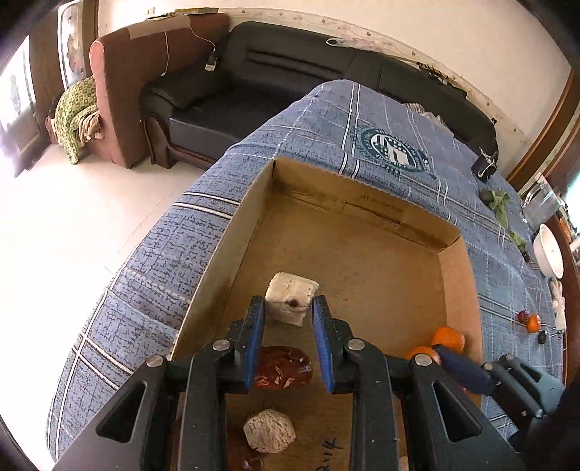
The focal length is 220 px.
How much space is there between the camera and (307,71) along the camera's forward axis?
0.947 metres

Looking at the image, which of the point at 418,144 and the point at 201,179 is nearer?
the point at 201,179

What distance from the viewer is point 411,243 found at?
196 mm

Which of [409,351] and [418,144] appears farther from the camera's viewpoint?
[418,144]

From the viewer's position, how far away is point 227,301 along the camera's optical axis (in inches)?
5.28

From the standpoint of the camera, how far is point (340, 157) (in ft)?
0.777

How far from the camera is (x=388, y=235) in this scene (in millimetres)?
194

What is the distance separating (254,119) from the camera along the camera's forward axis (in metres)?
0.907

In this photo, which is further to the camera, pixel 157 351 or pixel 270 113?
pixel 270 113

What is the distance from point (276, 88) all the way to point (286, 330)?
1.282m

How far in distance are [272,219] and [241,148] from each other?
101mm

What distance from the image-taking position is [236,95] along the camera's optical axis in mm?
1025

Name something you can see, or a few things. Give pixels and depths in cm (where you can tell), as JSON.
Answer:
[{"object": "sofa", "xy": [290, 72], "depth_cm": 96.5}, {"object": "pale rough chunk", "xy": [290, 302], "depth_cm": 11.3}, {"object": "white bowl", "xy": [551, 250]}, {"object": "cardboard box", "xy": [232, 250], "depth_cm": 13.3}, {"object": "dark red fruit", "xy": [282, 367], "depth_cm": 10.0}]

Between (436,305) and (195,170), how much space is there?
4.368 feet

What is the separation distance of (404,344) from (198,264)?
160 millimetres

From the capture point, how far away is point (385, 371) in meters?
0.061

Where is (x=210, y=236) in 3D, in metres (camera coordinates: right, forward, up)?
(-0.056, 0.154, 0.006)

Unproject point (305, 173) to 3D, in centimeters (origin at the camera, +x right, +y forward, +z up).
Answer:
(1.3, 17.5, 5.7)
